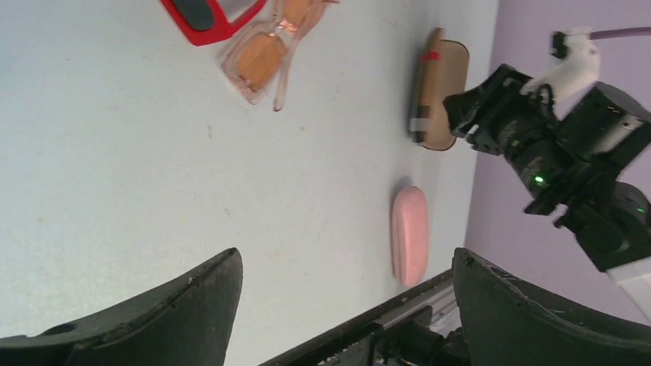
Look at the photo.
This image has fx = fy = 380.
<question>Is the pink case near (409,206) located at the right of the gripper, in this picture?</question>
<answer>yes</answer>
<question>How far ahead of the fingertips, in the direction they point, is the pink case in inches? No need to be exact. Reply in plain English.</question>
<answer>Approximately 10in.</answer>
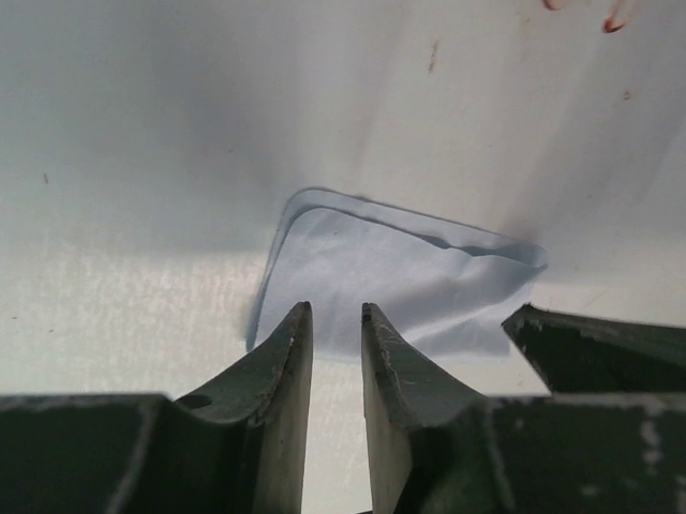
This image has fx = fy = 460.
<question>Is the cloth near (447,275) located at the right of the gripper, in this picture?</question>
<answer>yes</answer>
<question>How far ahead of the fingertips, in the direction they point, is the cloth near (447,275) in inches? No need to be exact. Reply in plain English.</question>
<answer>Approximately 2in.</answer>
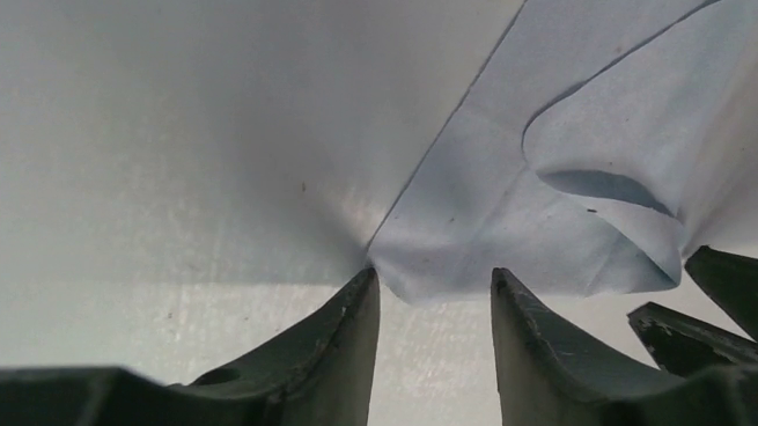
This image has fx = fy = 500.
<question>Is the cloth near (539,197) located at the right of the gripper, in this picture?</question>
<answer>yes</answer>
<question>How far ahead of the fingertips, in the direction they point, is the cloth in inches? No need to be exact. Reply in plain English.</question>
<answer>Approximately 1in.</answer>
